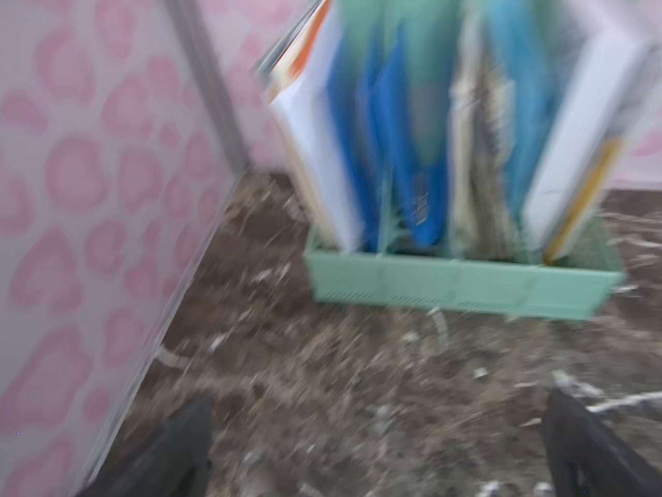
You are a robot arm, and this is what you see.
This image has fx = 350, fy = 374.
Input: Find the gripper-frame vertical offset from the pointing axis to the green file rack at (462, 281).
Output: 0.142 metres down.
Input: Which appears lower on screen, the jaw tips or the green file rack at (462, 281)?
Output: The jaw tips.
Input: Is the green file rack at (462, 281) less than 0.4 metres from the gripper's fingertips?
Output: Yes.
